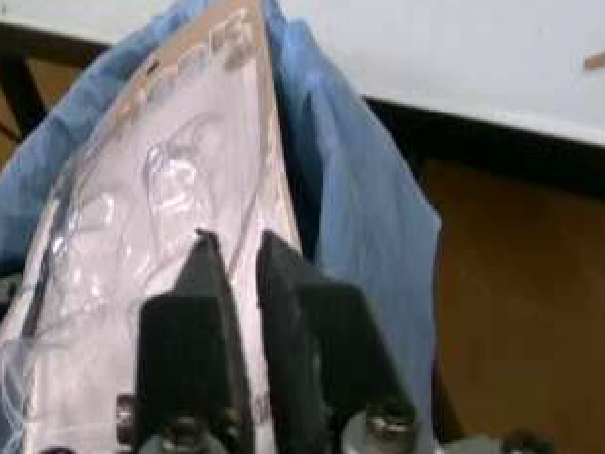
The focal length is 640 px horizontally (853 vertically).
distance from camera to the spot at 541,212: 1222 mm
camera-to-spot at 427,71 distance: 323 mm
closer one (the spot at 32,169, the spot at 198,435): The spot at 198,435
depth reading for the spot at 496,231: 1233 mm
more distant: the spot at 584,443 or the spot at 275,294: The spot at 584,443
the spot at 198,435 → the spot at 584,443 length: 1039 mm
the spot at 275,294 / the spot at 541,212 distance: 1171 mm
